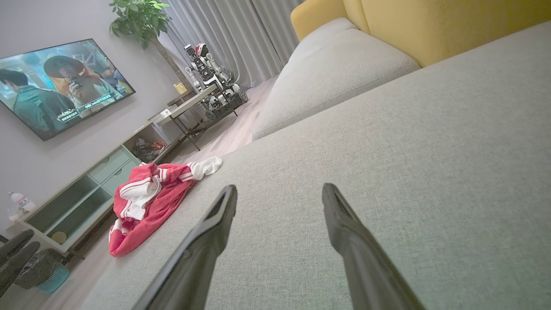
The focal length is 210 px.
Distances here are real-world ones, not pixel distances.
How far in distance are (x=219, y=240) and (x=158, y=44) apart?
12.179 feet

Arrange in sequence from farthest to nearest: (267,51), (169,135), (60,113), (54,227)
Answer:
1. (267,51)
2. (169,135)
3. (60,113)
4. (54,227)

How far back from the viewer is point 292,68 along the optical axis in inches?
45.78

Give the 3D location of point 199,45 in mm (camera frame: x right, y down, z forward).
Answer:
(-1140, -1638, 3217)

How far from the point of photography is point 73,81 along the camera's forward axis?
212.8cm

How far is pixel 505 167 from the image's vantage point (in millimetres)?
171

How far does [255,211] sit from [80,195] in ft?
7.553

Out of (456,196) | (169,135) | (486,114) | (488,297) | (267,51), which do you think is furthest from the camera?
(267,51)

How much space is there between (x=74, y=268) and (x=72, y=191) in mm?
640

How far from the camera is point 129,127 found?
8.255 ft

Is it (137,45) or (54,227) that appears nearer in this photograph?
(54,227)

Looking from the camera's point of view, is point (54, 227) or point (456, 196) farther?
point (54, 227)

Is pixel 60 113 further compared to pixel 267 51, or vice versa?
pixel 267 51

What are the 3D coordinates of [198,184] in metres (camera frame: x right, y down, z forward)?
(-0.175, 0.071, 0.495)

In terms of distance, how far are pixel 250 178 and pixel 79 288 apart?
1.644 meters

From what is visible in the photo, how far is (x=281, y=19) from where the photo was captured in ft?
10.276

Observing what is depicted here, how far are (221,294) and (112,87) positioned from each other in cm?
302.0

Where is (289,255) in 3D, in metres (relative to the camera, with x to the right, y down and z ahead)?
(0.016, 0.104, 0.221)

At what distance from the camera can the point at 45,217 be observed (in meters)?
1.600

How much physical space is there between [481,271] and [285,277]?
151mm

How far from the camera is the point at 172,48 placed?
3464 mm

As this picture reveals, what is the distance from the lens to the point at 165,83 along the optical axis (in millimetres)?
3176

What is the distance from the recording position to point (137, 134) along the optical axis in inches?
99.30
